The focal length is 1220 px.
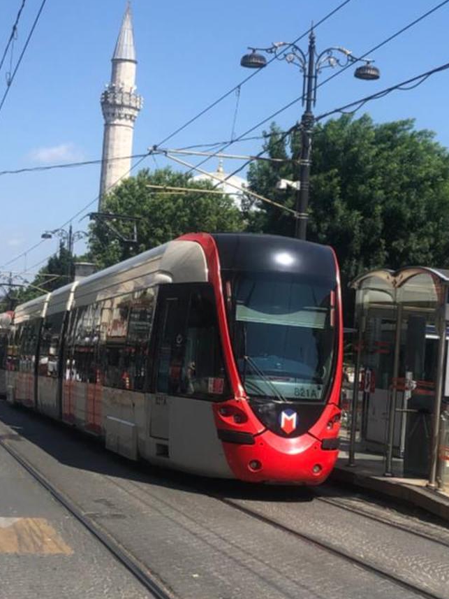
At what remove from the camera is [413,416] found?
16.6 meters

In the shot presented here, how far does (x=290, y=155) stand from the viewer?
39.8 metres

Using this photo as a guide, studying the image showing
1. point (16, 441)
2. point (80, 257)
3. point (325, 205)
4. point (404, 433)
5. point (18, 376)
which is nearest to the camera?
point (404, 433)

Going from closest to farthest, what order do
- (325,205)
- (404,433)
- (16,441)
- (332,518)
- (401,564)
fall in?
(401,564)
(332,518)
(404,433)
(16,441)
(325,205)

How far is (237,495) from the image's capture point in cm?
1586

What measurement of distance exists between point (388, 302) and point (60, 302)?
10319 mm

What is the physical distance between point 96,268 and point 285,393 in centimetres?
2477

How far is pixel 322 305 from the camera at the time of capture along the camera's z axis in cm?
1538

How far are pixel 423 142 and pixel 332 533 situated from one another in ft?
106

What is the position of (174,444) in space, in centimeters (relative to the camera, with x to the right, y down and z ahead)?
(-64, 186, 1566)

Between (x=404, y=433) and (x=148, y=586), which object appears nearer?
(x=148, y=586)

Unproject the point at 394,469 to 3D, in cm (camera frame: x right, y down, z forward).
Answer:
(245, 244, 1760)

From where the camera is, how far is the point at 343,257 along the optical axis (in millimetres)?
42070

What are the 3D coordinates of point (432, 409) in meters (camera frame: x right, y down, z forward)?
(2.74, 1.46, 16.17)

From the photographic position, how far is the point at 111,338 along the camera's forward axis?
19.5 meters

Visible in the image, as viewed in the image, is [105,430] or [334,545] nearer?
[334,545]

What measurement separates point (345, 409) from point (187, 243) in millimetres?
8643

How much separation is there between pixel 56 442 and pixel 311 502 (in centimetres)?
902

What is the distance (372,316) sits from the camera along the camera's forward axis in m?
19.1

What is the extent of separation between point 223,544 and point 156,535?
2.35 ft

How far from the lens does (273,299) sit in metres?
15.1

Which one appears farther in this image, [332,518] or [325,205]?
[325,205]

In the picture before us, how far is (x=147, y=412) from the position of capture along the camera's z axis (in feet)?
54.5
